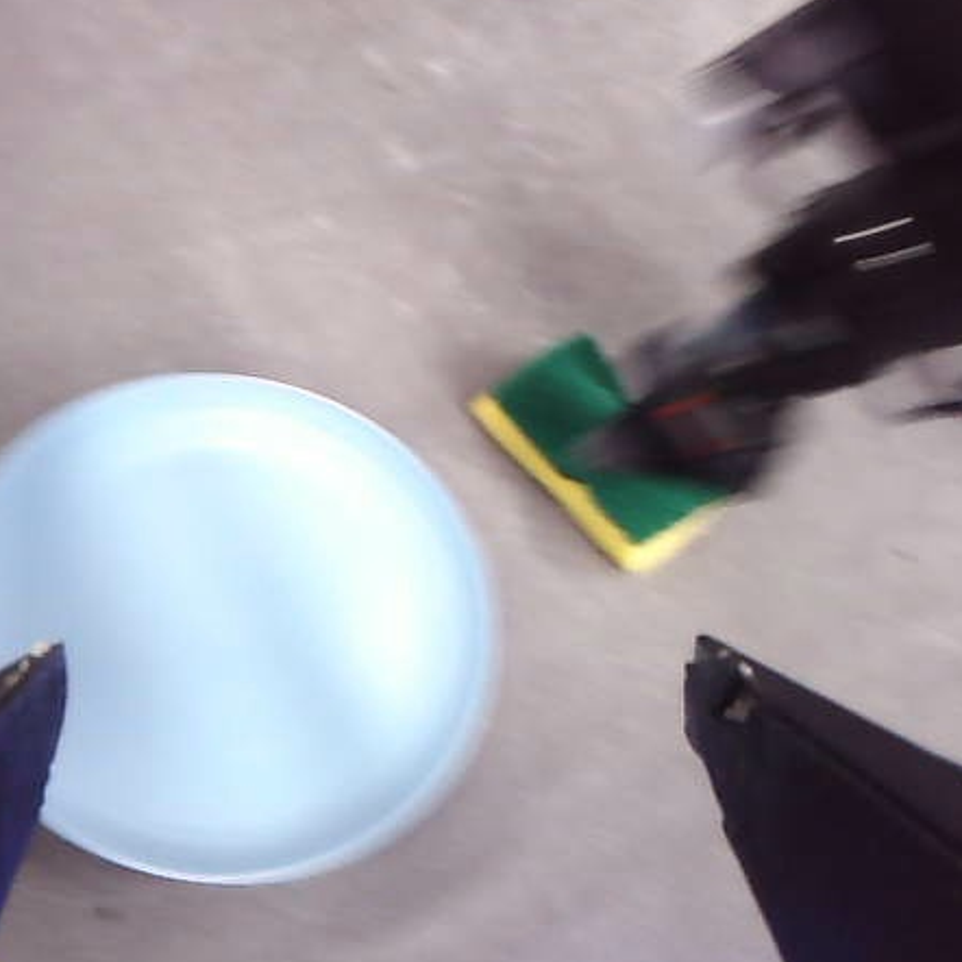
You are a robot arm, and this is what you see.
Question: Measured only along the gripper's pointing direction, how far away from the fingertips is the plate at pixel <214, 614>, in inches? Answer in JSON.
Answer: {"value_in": 8.8}

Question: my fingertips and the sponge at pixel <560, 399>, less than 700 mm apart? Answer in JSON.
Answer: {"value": true}

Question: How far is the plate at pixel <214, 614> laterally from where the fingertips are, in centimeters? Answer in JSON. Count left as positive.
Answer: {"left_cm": 6.3}

